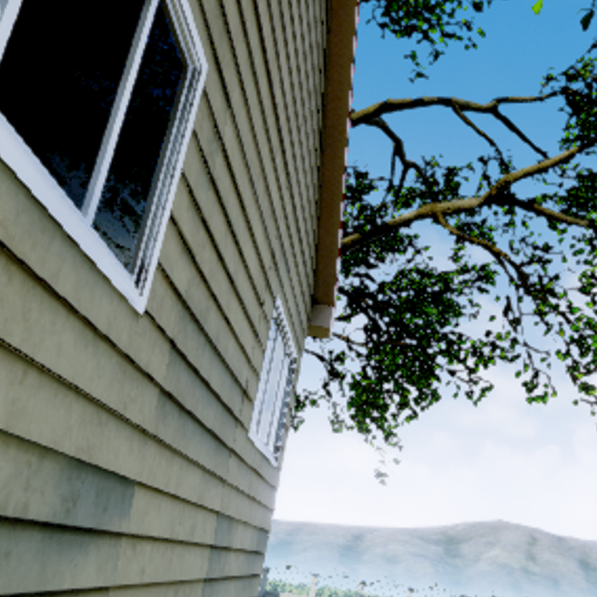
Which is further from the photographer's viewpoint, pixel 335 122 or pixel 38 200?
pixel 335 122

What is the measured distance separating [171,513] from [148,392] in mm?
1022

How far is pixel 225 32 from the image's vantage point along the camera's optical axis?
4054 millimetres

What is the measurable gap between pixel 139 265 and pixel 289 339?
4.44 meters

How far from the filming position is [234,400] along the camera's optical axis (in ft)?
17.5

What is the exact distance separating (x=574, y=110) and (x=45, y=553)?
25166 millimetres

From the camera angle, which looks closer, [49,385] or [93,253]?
[49,385]

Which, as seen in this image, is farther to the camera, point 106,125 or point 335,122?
point 335,122

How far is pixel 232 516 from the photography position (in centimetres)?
577

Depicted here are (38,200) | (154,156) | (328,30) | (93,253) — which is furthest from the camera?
(328,30)

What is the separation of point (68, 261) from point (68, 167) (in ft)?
1.10

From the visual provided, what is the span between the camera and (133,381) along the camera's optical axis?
3278 mm

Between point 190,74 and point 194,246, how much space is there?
0.87 metres

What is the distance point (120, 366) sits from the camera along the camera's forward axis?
3120 mm

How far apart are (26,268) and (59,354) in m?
0.38

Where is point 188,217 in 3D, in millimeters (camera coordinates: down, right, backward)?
(-399, -546, -3762)

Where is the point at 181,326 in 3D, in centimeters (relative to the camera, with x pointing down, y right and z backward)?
(18, -61, -387)

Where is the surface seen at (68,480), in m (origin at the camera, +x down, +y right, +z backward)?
(0.73, -0.87, -2.73)

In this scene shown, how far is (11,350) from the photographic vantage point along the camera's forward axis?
7.47 ft

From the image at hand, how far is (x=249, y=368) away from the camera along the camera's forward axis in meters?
5.75

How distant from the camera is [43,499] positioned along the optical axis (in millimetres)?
2540

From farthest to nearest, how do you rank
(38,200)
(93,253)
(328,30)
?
(328,30), (93,253), (38,200)

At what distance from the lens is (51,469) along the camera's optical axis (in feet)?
8.52
